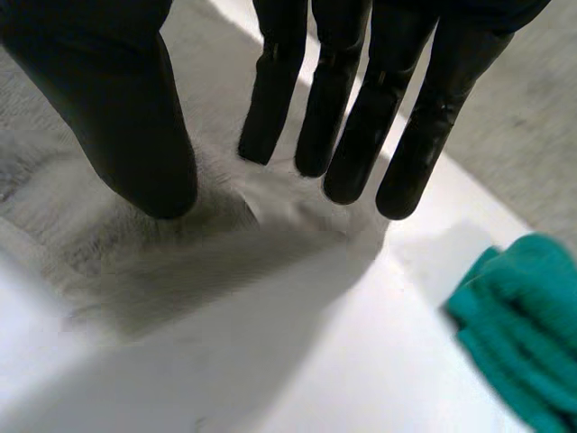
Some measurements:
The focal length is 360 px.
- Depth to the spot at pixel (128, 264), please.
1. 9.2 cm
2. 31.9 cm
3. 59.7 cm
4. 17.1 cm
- 4
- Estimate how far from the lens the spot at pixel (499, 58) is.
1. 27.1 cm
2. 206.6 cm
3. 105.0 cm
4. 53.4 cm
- 4
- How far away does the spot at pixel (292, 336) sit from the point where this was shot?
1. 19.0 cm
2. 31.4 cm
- 1
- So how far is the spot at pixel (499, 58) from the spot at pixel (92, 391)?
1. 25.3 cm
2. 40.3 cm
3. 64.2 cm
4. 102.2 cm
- 3
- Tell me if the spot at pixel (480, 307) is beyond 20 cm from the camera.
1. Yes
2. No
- 1
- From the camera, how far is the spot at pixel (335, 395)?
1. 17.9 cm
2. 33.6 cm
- 1
